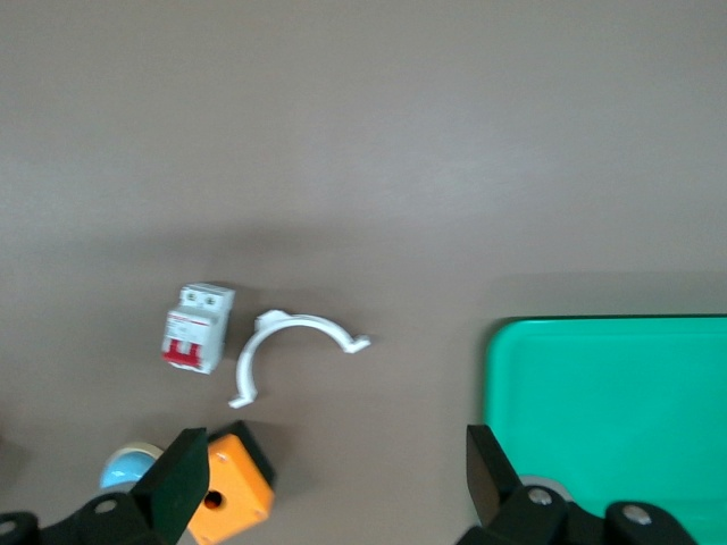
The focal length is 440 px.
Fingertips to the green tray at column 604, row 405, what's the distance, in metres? 0.410 metres
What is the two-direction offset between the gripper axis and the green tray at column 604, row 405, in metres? right by 0.268 metres, down by 0.115 metres
